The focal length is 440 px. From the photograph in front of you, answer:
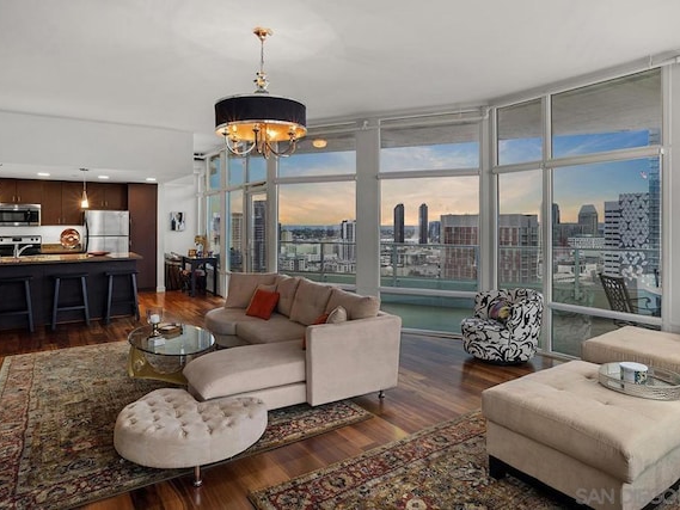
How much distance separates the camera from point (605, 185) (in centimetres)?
457

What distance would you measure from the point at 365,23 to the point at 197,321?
510cm

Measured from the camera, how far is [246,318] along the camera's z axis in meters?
4.99

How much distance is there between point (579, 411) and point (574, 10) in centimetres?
279

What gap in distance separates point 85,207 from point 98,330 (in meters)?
2.97

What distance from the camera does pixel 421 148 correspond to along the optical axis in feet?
19.9

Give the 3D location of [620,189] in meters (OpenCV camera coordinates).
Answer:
(2.86, -0.67, 4.44)

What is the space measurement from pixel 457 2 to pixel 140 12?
7.46 feet

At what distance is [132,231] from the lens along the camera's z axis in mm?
9569

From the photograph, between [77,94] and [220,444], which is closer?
[220,444]

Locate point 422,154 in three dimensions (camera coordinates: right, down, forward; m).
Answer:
(1.14, -1.38, 6.05)

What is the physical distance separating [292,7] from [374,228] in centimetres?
362

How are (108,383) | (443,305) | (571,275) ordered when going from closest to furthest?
(108,383) < (571,275) < (443,305)

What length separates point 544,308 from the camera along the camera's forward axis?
517cm

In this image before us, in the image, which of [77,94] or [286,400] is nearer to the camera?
[286,400]

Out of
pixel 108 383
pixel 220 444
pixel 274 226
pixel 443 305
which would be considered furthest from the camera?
pixel 274 226

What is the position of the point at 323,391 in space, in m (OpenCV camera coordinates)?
(-0.13, 1.07, 3.47)

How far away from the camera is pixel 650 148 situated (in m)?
4.15

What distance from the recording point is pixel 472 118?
570 centimetres

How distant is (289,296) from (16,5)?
3.41 meters

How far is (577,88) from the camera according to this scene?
4.78m

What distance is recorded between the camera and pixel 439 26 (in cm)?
347
